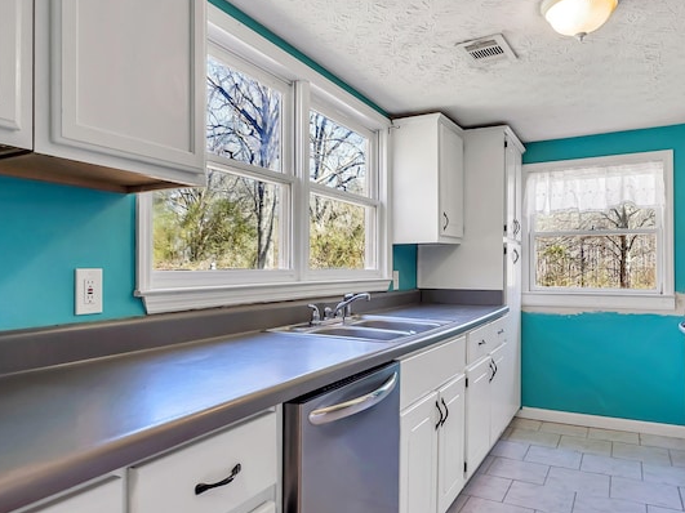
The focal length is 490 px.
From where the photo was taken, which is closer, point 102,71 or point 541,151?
point 102,71

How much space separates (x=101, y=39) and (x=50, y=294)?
0.65m

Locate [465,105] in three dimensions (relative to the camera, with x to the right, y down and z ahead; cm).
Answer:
(75, -92, 300)

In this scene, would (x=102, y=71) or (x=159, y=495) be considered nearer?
(x=159, y=495)

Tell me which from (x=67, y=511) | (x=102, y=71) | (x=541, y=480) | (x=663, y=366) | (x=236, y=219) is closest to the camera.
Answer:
(x=67, y=511)

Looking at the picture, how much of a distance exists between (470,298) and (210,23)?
243 centimetres

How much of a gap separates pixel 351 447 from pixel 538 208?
3.04m

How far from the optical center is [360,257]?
9.77ft

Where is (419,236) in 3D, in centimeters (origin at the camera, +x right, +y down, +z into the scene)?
(48, -12, 304)

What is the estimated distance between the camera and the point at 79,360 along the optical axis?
1271 millimetres

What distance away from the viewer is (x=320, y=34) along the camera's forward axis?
2101 mm

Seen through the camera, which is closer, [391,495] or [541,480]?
[391,495]

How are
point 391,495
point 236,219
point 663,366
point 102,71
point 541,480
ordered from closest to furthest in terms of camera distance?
point 102,71 < point 391,495 < point 236,219 < point 541,480 < point 663,366

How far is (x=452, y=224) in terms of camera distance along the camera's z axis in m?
3.23

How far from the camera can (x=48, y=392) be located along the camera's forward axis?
3.24ft

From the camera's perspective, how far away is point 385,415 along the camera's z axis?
1.51m

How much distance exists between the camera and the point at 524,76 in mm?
2564

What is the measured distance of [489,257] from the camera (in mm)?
3371

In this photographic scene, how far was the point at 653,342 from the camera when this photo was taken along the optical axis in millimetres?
3428

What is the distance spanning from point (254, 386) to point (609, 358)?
331 centimetres

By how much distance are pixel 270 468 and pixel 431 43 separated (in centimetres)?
188

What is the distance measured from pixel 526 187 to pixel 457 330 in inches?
84.3

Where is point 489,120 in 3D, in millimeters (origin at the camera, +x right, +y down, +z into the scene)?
(989, -913, 3309)
